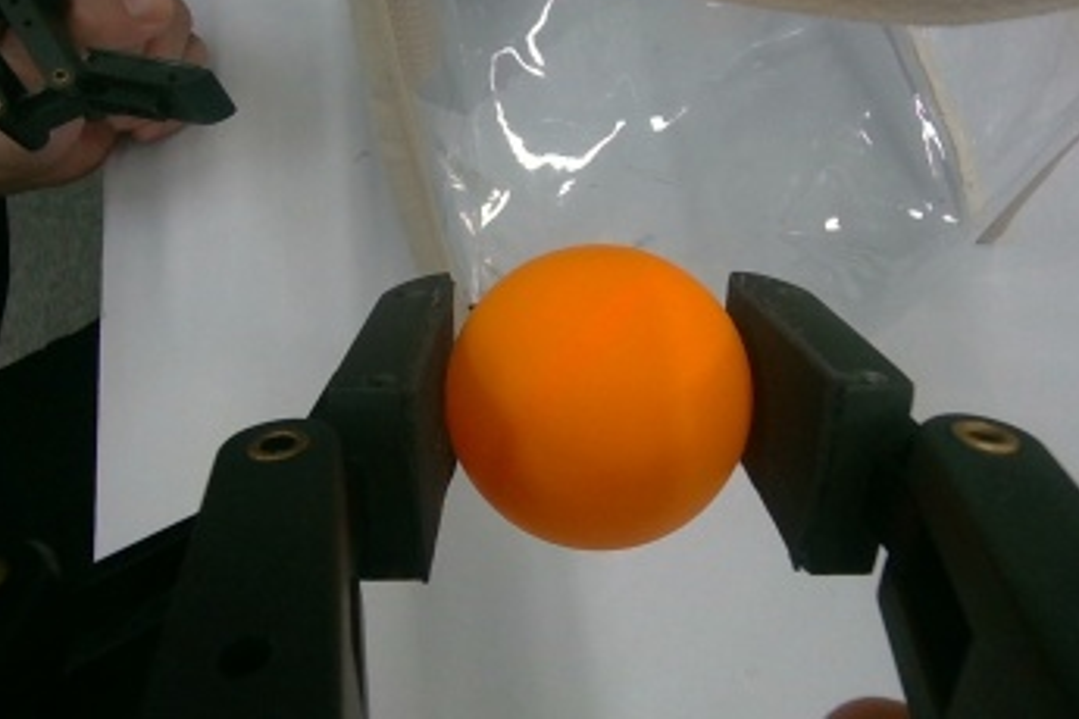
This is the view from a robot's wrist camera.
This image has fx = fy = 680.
**Question:** How far should the jaws open to grab the smooth orange ball at (595, 367)? No need to be exact. Reply in plain English.
**Answer:** Just about 4 centimeters.

**Question:** I'd like the distance from the camera to the smooth orange ball at (595, 367). No need to be exact. Reply in plain English.
**Answer:** I'd estimate 9 centimeters.

